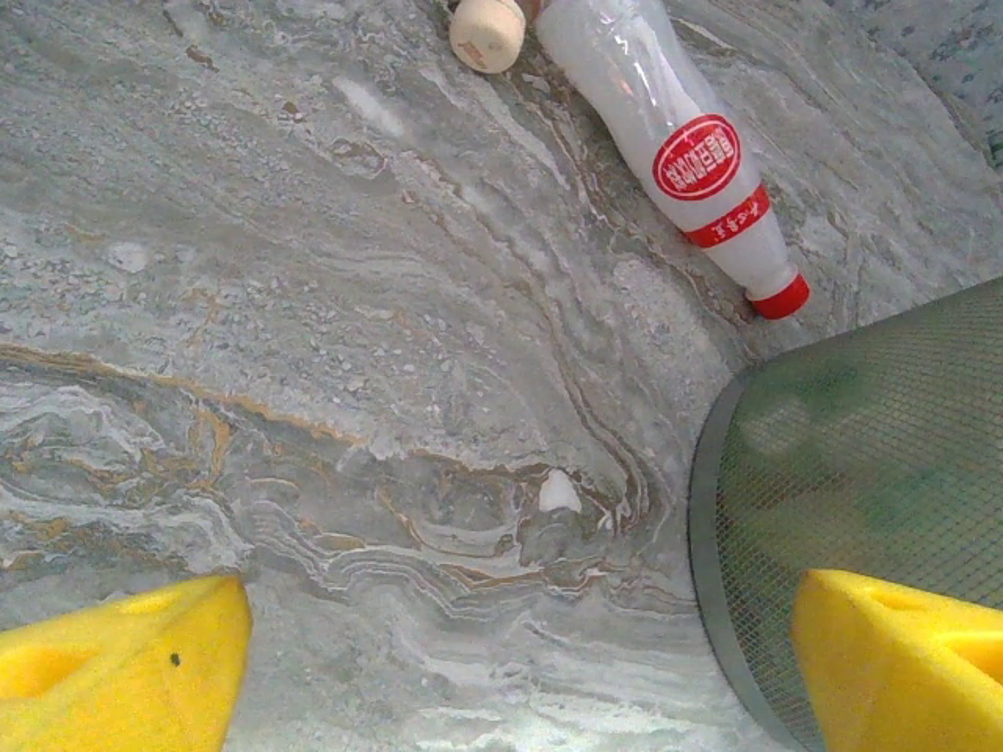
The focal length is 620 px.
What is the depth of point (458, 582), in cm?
22.8
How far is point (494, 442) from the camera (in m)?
0.25
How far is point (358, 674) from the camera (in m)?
0.20
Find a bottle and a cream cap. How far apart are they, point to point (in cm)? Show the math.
Bottle: at (618, 47), depth ≈ 27.6 cm
Cream cap: at (489, 27), depth ≈ 26.3 cm
Offset in the image plane ≈ 5.8 cm
Depth offset = 27.6 − 26.3 = 1.3 cm
Straight-line distance = √(offset in the image plane² + depth offset²) = √(5.8² + 1.3²) = 5.9 cm
